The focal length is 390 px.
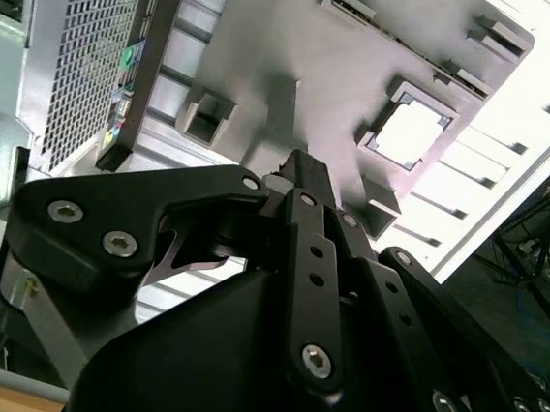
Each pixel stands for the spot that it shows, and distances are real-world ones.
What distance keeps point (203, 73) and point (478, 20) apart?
212 mm

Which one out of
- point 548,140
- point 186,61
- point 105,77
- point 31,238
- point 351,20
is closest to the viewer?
point 31,238

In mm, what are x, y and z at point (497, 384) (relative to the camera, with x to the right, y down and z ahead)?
(47, 38, 81)

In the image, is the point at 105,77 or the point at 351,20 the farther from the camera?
the point at 351,20

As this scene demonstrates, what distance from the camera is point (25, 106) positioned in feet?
0.532

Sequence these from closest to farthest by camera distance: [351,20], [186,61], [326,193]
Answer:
1. [326,193]
2. [351,20]
3. [186,61]

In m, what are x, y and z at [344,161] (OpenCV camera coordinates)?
(0.062, -0.040, 0.345)

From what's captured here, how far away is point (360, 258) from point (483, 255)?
1419 millimetres

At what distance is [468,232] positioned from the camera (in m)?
0.388

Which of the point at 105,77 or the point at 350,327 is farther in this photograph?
the point at 105,77

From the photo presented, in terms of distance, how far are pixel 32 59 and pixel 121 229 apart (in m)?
0.118

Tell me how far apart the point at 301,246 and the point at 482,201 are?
337 mm

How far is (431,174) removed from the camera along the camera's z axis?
35.4 cm

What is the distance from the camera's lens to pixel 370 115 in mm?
321

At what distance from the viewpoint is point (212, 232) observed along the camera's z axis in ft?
0.360

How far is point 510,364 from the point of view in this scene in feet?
0.295

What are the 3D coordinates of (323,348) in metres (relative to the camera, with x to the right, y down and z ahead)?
(0.009, 0.025, 0.067)

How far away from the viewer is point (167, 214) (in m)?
0.090

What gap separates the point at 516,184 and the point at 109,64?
357 millimetres

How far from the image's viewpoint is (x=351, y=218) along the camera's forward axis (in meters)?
0.131

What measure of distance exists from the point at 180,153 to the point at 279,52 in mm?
129

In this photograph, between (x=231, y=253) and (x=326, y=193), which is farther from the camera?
(x=326, y=193)

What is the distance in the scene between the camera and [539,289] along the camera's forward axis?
101.6 centimetres
